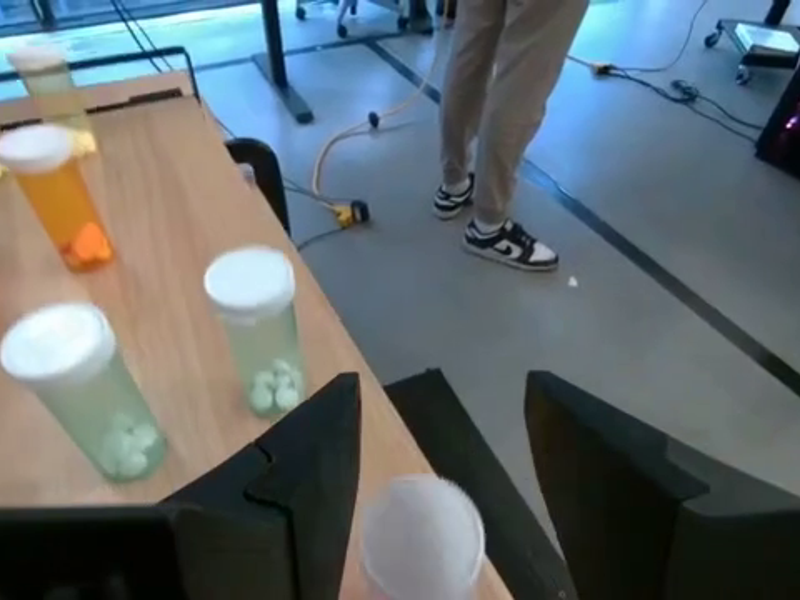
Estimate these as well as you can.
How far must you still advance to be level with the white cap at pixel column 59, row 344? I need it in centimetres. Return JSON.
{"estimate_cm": 3.2}
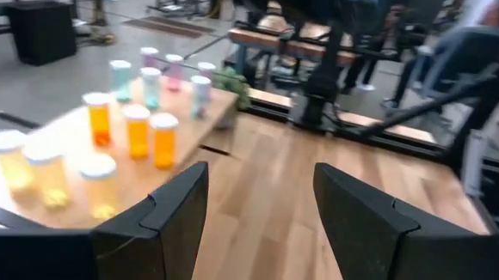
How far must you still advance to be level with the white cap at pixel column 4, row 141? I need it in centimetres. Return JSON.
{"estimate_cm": 12.3}
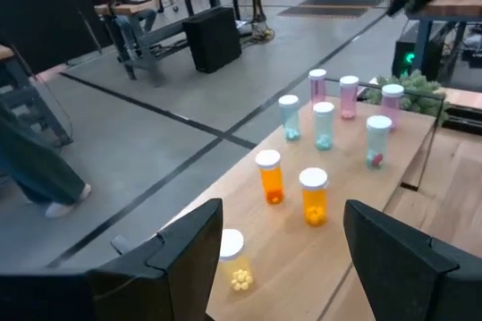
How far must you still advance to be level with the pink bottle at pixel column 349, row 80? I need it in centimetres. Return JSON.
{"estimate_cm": 33.6}
